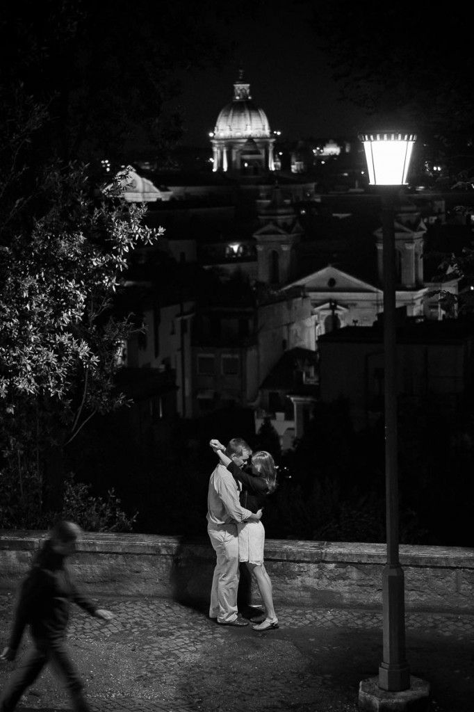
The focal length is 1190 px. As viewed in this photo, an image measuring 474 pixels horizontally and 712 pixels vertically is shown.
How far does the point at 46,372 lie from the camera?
38.8ft

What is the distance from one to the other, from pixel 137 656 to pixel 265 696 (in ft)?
3.92

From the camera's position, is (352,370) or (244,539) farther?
(352,370)

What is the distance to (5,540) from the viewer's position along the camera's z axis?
10.5 m

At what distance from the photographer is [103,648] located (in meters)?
9.06

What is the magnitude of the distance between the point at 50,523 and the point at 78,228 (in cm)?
306

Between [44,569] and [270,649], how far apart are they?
2.47 m

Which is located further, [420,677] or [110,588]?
[110,588]

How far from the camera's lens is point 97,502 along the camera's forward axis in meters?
14.1

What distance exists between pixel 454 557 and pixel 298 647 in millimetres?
1520

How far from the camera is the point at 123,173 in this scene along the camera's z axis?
13.8 m

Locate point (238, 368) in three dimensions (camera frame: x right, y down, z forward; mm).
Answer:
(107, 752, 73625)

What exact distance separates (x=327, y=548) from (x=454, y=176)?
6.30 m

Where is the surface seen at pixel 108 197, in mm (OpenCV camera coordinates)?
(-1413, -1750, 13117)

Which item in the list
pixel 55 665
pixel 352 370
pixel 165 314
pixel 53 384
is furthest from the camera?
pixel 165 314

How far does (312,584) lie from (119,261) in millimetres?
4326

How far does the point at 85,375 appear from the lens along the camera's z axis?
1297cm

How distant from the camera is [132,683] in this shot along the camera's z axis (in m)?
8.39

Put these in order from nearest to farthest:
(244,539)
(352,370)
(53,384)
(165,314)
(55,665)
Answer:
(55,665), (244,539), (53,384), (352,370), (165,314)

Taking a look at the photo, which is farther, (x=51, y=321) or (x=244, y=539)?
(x=51, y=321)

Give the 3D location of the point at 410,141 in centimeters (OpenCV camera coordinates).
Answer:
(113, -140, 777)

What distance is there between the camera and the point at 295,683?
8359mm

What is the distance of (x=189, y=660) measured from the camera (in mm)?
8820
